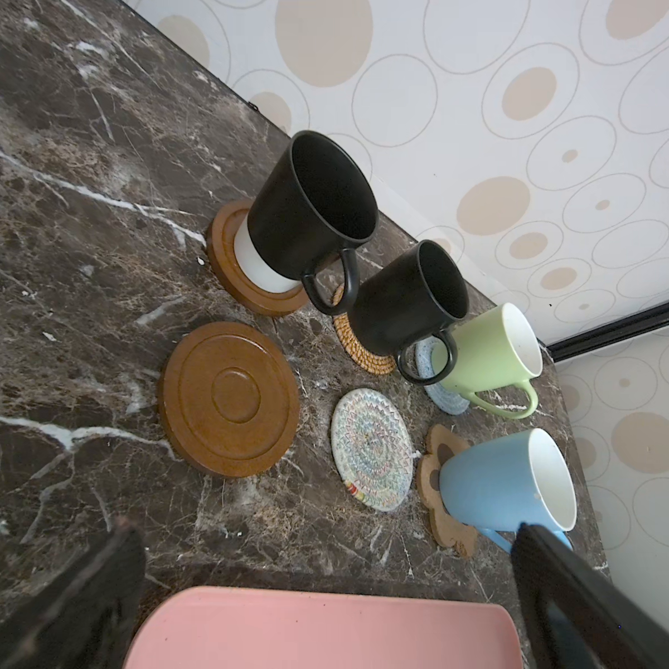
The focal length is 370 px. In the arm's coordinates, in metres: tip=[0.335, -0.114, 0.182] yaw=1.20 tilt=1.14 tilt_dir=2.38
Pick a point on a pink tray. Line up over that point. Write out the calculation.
Pink tray: at (228, 628)
Spot straight below the gripper: (125, 564)
Error right in the picture ≈ 0.065 m
Error up in the picture ≈ -0.032 m
Picture right, in the arm's axes = (cos(yaw), sin(yaw)) = (cos(1.20), sin(1.20)) = (0.362, 0.932)
Picture up, in the arm's axes = (-sin(yaw), cos(yaw)) = (-0.932, 0.362)
Move = error right × picture right + error up × picture up = 0.065 × (0.362, 0.932) + (-0.032) × (-0.932, 0.362) = (0.053, 0.049) m
Target = tip + move = (0.335, -0.114) + (0.053, 0.049) = (0.388, -0.065) m
Distance to move = √(0.053² + 0.049²) = 0.072 m
Lined up before the move (within 0.02 m)? 0.072 ≥ 0.02, so no
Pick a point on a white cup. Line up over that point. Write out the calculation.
White cup: at (257, 270)
Spot straight below the gripper: (125, 564)
Error right in the picture ≈ 0.044 m
Error up in the picture ≈ 0.198 m
Picture right, in the arm's axes = (cos(yaw), sin(yaw)) = (cos(1.20), sin(1.20)) = (0.362, 0.932)
Picture up, in the arm's axes = (-sin(yaw), cos(yaw)) = (-0.932, 0.362)
Move = error right × picture right + error up × picture up = 0.044 × (0.362, 0.932) + 0.198 × (-0.932, 0.362) = (-0.169, 0.113) m
Target = tip + move = (0.335, -0.114) + (-0.169, 0.113) = (0.166, -0.001) m
Distance to move = √((-0.169)² + 0.113²) = 0.203 m
Lined up before the move (within 0.02 m)? 0.203 ≥ 0.02, so no
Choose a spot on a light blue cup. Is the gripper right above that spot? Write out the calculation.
Light blue cup: at (507, 481)
Spot straight below the gripper: (125, 564)
Error right in the picture ≈ 0.275 m
Error up in the picture ≈ 0.059 m
Picture right, in the arm's axes = (cos(yaw), sin(yaw)) = (cos(1.20), sin(1.20)) = (0.362, 0.932)
Picture up, in the arm's axes = (-sin(yaw), cos(yaw)) = (-0.932, 0.362)
Move = error right × picture right + error up × picture up = 0.275 × (0.362, 0.932) + 0.059 × (-0.932, 0.362) = (0.045, 0.278) m
Target = tip + move = (0.335, -0.114) + (0.045, 0.278) = (0.380, 0.164) m
Distance to move = √(0.045² + 0.278²) = 0.282 m
Lined up (within 0.02 m)? 0.282 ≥ 0.02, so no
